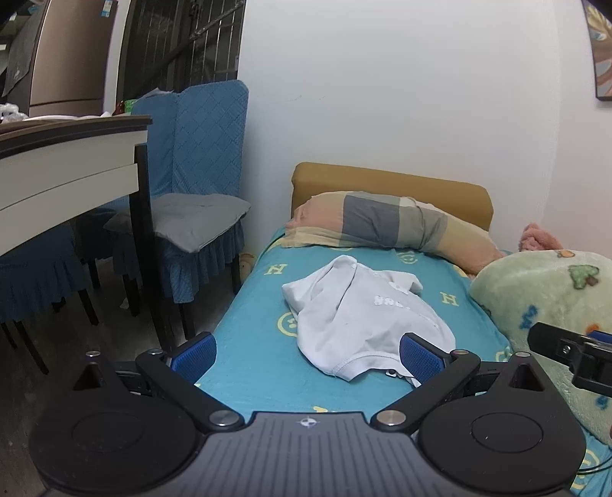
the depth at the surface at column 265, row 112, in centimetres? 110.4 centimetres.
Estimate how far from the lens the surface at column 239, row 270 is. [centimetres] 120.3 centimetres.
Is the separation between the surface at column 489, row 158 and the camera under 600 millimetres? No.
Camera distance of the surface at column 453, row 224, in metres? 0.755 metres.
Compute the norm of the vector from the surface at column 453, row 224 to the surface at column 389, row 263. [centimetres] 24.9 centimetres.
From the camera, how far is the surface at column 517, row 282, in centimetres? 44.9 centimetres.
